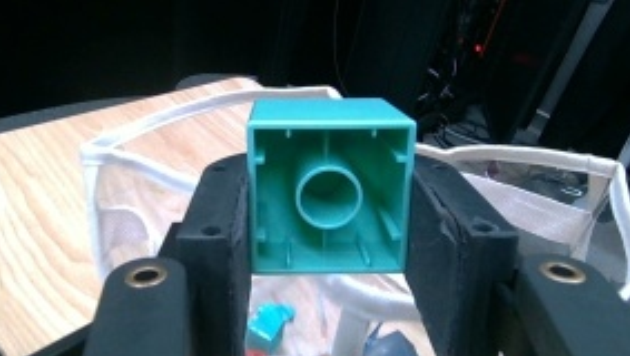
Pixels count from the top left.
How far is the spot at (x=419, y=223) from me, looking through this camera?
Approximately 91mm.
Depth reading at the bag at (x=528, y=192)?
Approximately 315mm.
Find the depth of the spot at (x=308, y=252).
Approximately 99mm.
